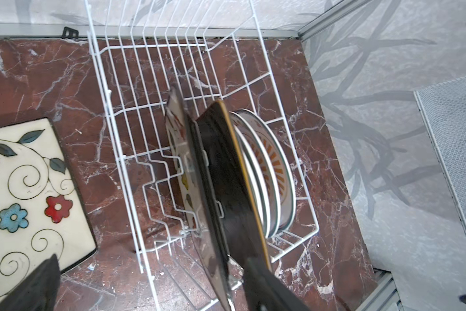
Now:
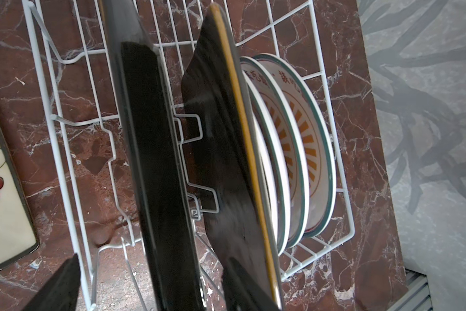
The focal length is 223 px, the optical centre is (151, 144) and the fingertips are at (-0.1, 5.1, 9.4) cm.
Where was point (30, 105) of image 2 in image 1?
[85, 148]
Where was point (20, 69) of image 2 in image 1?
[78, 123]
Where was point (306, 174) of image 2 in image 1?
[277, 187]
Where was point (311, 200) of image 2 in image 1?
[282, 205]
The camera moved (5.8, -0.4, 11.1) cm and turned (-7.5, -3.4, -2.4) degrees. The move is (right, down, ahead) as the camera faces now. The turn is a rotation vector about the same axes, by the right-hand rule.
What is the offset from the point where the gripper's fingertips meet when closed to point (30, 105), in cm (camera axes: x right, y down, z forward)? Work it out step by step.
Match in image 1: (85, 148)
Lens distortion: small
Without the rotation = (85, 148) rotated by (7.5, 3.4, 2.4) degrees = (99, 116)
Shift in x = 99 - 30 = 69 px
Pixels from centre = 99 - 151 = -52 px
Depth = (focal length × move right - pixels from centre × move ahead) / shift = (223 × 5.8 - (-52) × 11.1) / 69 = (1293.4 - (-577.2)) / 69 = 1870.6 / 69 = 27.1 cm
Right of the camera ≈ -14.8 cm
Down from the camera ≈ -4.4 cm
Offset = (right, down, depth) - fingertips = (-14.8, -4.4, 27.1) - (-0.1, 5.1, 9.4) = (-14.7, -9.5, 17.7) cm
Between the fingers? no
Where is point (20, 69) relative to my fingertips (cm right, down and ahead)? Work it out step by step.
Match in image 1: (78, 123)
Lens distortion: small
Without the rotation = (78, 123) rotated by (7.5, 3.4, 2.4) degrees = (93, 91)
Shift in x = 93 - 20 = 73 px
Pixels from centre = 93 - 151 = -58 px
Depth = (focal length × move right - pixels from centre × move ahead) / shift = (223 × 5.8 - (-58) × 11.1) / 73 = (1293.4 - (-643.8)) / 73 = 1937.2 / 73 = 26.5 cm
Right of the camera ≈ -15.7 cm
Down from the camera ≈ -8.3 cm
Offset = (right, down, depth) - fingertips = (-15.7, -8.3, 26.5) - (-0.1, 5.1, 9.4) = (-15.6, -13.4, 17.1) cm
Between the fingers? no
